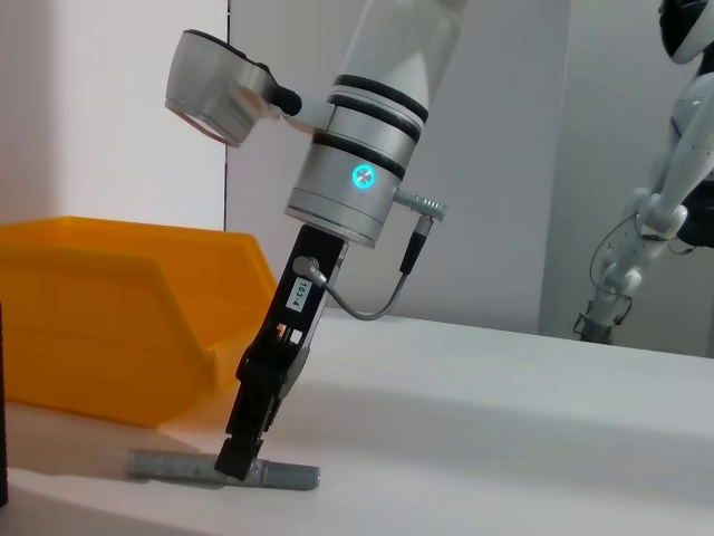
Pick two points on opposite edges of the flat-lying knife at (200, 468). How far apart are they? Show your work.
Real size ~ 11.3 cm
Edges: (126, 463), (319, 477)
Size in the image = sqrt((319 - 126)**2 + (477 - 463)**2) = 194 px
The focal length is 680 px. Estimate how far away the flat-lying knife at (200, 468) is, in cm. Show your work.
Distance from the camera = focal length * real size / size in the image = 680 * 11.3 / 194 = 39.6 cm
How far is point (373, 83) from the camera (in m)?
0.343
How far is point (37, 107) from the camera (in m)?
0.561
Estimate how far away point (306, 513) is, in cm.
36.7
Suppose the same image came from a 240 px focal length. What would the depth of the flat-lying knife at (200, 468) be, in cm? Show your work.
Distance from the camera = focal length * real size / size in the image = 240 * 11.3 / 194 = 14.0 cm
